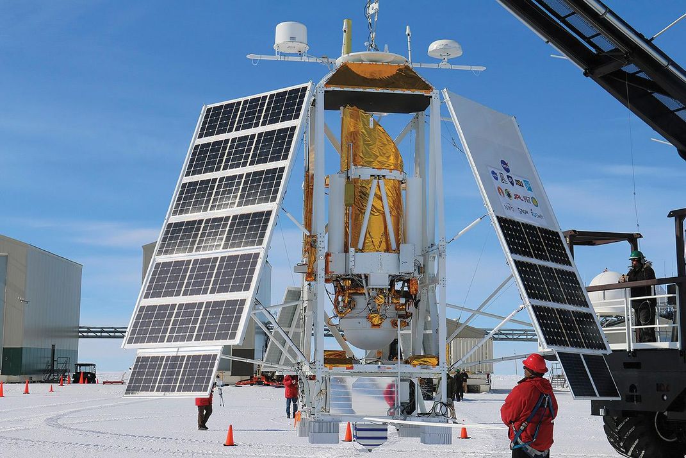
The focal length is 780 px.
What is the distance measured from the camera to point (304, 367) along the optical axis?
15.1 m

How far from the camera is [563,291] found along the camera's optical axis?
15781mm

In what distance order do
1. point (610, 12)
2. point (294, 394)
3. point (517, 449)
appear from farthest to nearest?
point (294, 394) > point (610, 12) > point (517, 449)

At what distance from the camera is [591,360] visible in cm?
1470

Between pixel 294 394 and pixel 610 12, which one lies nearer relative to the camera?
pixel 610 12

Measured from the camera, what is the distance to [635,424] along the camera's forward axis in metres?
15.2

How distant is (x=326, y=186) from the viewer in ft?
52.5

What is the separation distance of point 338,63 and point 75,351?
62.4 m

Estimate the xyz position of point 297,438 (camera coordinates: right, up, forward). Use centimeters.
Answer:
(-120, -552, 2055)

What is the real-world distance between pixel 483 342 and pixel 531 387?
6.30m

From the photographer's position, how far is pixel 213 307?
14.2m

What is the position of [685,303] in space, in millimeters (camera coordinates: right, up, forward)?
(6200, -1339, 14078)

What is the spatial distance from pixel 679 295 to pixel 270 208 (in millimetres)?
7696

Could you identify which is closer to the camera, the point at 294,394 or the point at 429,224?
the point at 429,224

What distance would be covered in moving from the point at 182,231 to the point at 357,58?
5.10m

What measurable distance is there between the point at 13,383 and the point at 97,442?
41.5 m

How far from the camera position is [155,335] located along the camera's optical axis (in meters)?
14.6

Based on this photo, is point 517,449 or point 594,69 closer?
point 517,449

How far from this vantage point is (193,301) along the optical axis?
1463 cm

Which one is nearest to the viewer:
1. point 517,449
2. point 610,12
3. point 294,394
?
point 517,449

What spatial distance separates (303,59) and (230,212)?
4.50 m

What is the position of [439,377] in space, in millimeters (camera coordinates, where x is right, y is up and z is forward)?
(1861, -2853, 14969)

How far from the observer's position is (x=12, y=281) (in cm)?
5697
